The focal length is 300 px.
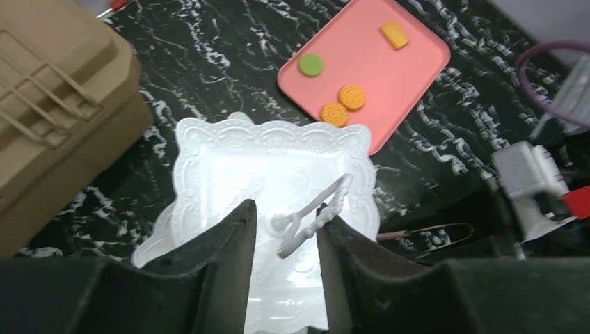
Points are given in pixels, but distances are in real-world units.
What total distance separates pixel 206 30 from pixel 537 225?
1.757ft

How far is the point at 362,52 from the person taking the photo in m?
0.56

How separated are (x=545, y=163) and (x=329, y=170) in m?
0.16

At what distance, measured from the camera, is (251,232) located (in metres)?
0.12

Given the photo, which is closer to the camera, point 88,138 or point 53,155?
point 53,155

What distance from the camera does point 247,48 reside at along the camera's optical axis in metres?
0.53

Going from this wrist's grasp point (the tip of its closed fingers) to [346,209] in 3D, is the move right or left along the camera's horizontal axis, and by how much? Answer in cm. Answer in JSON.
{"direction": "right", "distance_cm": 4.5}

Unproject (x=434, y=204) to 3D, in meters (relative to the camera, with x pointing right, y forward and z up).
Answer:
(0.150, 0.310, -0.036)

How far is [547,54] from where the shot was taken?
64.5cm

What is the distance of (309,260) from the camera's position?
211mm

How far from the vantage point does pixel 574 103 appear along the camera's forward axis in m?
0.63

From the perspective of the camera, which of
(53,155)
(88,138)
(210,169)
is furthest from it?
(88,138)

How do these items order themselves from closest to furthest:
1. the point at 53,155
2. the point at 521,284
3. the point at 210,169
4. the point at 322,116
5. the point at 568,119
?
the point at 521,284
the point at 210,169
the point at 53,155
the point at 322,116
the point at 568,119

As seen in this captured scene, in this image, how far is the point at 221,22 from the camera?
0.54 metres

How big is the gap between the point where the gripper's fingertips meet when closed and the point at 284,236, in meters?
0.06

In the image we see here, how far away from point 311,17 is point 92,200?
1.604 ft

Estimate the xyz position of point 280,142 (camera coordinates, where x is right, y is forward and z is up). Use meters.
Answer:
(-0.007, 0.222, 0.020)

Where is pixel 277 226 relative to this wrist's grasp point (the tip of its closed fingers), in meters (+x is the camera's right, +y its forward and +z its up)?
(-0.006, 0.061, -0.022)

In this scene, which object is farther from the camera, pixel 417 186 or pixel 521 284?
pixel 417 186

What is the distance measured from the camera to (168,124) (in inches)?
18.87

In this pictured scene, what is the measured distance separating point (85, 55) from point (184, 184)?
173 millimetres

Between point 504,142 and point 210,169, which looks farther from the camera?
point 504,142

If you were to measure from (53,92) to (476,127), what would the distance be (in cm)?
64.8

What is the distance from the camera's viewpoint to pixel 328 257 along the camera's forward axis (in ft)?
0.29

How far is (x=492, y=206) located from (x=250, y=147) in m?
0.22

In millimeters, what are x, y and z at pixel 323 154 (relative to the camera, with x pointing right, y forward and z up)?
(26, 230, 12)

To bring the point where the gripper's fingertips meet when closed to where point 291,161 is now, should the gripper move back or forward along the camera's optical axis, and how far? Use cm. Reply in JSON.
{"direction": "forward", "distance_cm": 7.4}
